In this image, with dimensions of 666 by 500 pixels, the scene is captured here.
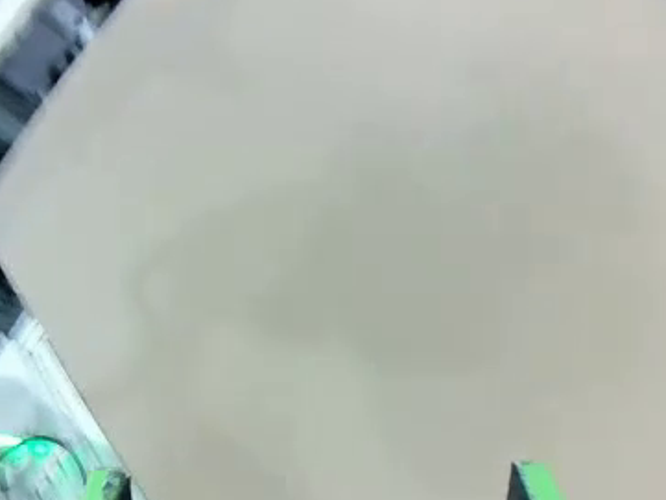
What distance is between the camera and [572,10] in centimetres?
51.5

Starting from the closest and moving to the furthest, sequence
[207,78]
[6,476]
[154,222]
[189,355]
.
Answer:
1. [189,355]
2. [154,222]
3. [207,78]
4. [6,476]

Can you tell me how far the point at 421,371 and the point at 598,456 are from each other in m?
0.137

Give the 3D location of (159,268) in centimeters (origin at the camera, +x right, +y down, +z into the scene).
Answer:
(-16.8, 1.7, 63.3)

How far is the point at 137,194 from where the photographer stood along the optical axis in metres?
0.701

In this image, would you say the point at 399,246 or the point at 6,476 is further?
the point at 6,476

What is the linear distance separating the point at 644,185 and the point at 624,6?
6.72 inches

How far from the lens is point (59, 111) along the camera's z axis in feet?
2.883

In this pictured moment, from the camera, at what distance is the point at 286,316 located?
1.749ft

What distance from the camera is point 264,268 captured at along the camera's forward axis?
564 mm

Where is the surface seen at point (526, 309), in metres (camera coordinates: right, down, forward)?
(0.130, 0.038, 0.435)

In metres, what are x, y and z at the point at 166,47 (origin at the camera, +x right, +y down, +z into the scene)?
(-0.204, -0.257, 0.795)

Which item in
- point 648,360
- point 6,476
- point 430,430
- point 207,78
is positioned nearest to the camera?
point 648,360

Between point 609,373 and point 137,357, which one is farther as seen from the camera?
point 137,357

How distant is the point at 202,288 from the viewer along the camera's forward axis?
594 mm

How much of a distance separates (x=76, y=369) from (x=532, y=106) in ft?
1.635

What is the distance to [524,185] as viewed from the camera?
1.553 ft

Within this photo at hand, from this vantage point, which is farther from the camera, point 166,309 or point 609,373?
point 166,309

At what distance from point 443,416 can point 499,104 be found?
9.71 inches

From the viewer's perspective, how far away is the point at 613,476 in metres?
0.360

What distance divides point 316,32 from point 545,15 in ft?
0.779

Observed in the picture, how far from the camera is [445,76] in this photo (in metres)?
0.552

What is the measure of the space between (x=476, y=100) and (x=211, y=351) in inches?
11.98
